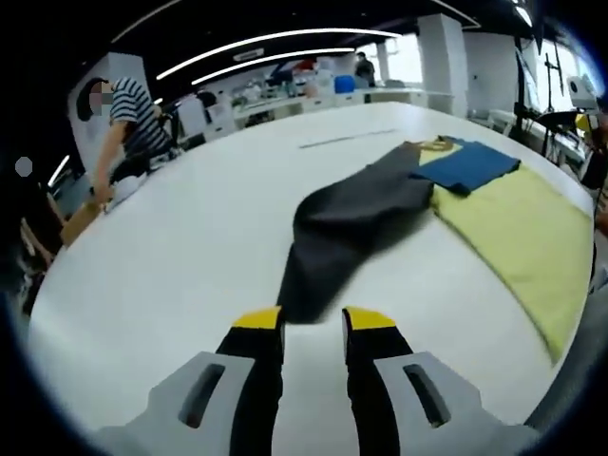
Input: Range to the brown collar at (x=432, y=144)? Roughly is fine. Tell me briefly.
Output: 354 millimetres.
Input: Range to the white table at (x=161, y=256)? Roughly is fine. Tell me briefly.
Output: Roughly 223 millimetres.
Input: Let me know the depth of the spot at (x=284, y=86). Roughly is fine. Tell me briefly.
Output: 4666 millimetres.
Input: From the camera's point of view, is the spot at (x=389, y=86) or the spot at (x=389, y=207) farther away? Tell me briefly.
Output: I'd go with the spot at (x=389, y=86).
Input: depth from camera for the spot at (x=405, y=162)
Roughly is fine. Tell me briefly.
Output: Roughly 297 millimetres.
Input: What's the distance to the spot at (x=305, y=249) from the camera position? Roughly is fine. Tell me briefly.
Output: Approximately 170 millimetres.
